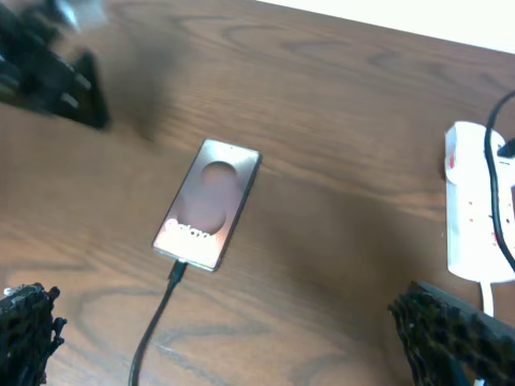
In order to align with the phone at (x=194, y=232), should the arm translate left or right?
Left

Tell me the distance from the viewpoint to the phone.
400 millimetres

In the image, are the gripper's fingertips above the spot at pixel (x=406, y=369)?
Yes

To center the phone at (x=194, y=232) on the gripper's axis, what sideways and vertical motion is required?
29 millimetres to the left, 137 millimetres down

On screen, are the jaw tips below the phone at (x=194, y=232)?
Yes

